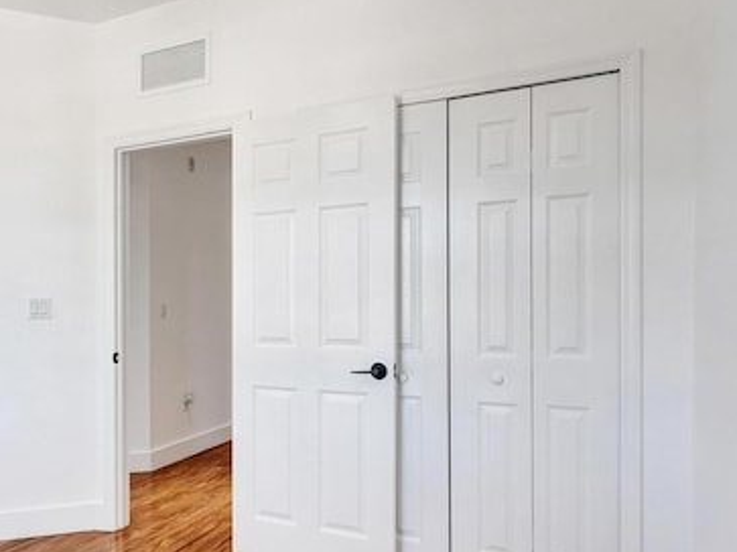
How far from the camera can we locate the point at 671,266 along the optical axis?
2381 millimetres

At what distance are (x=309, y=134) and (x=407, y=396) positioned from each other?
128 centimetres

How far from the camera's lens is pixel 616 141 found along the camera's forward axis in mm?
2462

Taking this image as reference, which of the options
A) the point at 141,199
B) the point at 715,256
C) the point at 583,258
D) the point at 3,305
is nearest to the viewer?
the point at 715,256

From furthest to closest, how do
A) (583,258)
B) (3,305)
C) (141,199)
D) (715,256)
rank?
(141,199)
(3,305)
(583,258)
(715,256)

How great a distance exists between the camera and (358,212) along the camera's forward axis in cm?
270

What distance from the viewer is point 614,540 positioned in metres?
2.39

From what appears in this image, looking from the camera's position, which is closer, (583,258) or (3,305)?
(583,258)

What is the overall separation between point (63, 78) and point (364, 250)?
203cm

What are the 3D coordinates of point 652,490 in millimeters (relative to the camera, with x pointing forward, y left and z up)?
(2355, -1010, -791)

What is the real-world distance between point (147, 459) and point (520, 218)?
3224 mm

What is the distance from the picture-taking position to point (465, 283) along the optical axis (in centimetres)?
262

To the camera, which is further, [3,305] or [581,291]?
[3,305]

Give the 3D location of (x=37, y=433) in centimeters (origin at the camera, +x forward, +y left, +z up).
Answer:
(297, 184, -88)

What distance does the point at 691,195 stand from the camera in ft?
7.78

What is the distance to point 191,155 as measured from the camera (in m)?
4.81

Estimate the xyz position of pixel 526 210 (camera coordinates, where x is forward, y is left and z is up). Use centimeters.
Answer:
(255, -61, 26)

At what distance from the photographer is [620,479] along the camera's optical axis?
93.8 inches

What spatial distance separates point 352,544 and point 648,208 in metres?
1.81

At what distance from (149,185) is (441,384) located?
2831mm

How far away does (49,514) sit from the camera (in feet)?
9.69

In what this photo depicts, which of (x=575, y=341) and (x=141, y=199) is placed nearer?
(x=575, y=341)

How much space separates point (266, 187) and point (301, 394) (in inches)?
39.6
